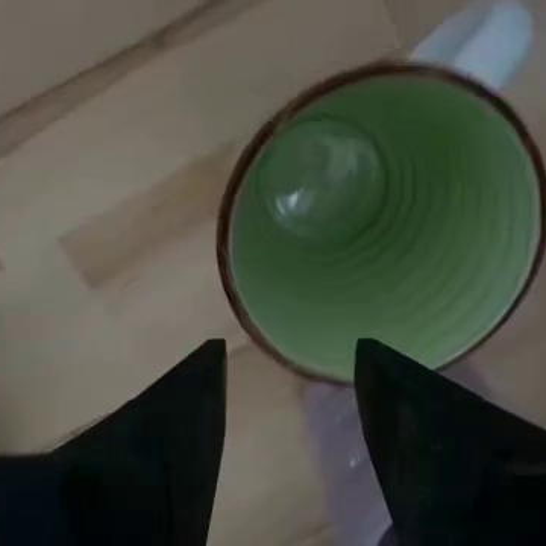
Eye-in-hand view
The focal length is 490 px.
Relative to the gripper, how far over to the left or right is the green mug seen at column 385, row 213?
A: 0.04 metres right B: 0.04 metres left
A: 0.04 metres right
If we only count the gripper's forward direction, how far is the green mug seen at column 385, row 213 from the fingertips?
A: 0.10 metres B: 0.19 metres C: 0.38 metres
A: 0.10 metres
